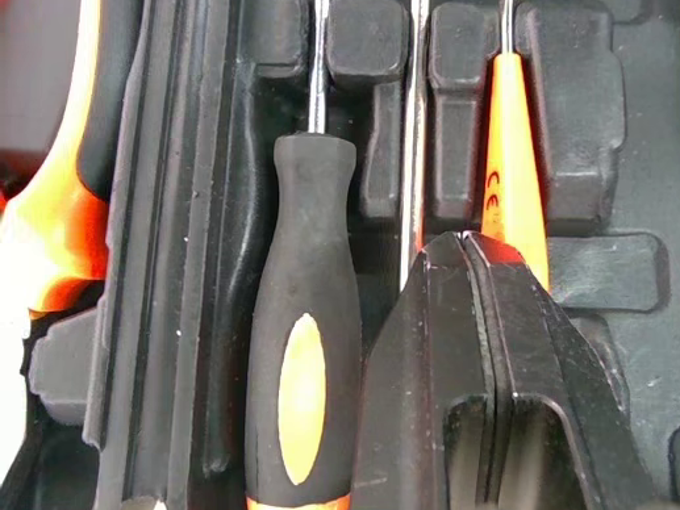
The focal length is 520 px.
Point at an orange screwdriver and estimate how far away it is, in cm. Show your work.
Location: (514, 150)
Edges: (481, 136), (537, 134)
Apparent size = sqrt((537 - 481)^2 + (136 - 134)^2) = 56 px
Physical size: about 1.2 cm
Distance from the camera = focal length * physical size / apparent size = 520 * 1.2 / 56 = 11.1 cm
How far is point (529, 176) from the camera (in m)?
0.105
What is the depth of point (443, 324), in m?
0.067
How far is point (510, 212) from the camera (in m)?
0.102
